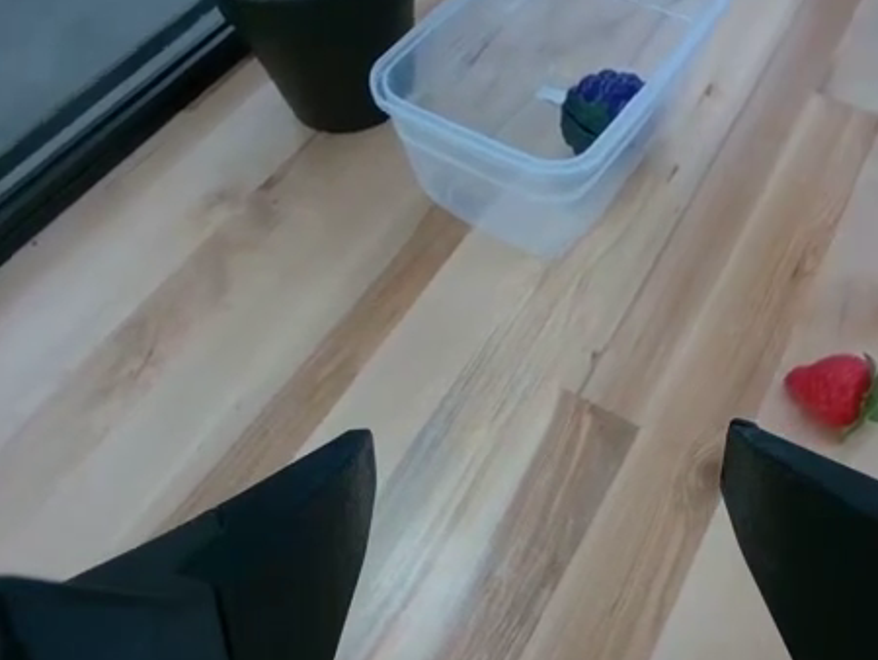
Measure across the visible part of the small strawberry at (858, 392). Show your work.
True span ≈ 3.0 cm
Edges: (844, 355), (869, 420)
Span in the image = √((869 − 844)² + (420 − 355)²) = 70 px
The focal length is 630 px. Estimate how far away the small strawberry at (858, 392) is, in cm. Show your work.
Depth = focal length × true span / span in the image = 630 × 3.0 / 70 = 27.0 cm
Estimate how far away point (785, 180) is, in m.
0.362
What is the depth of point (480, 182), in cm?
29.8
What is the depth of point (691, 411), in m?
0.295
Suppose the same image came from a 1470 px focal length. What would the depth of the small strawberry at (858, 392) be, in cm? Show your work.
Depth = focal length × true span / span in the image = 1470 × 3.0 / 70 = 63.0 cm
